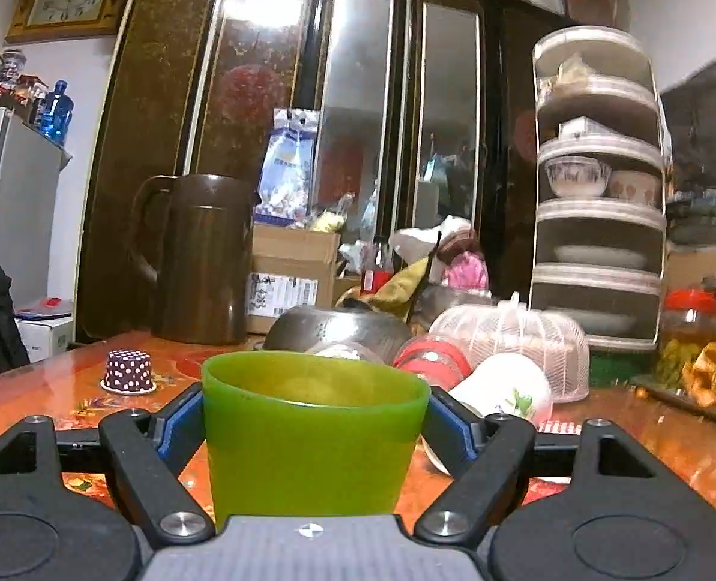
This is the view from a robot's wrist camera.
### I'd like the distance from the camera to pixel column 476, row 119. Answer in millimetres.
That's 1387 millimetres.

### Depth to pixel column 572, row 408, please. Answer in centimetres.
45.4 centimetres from the camera.

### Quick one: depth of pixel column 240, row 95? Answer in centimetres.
Pixel column 240, row 95 sits about 125.1 centimetres away.

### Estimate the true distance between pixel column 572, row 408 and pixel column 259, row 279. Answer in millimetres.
~562 millimetres

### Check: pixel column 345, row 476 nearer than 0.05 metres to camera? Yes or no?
No

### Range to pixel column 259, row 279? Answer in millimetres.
Roughly 793 millimetres.

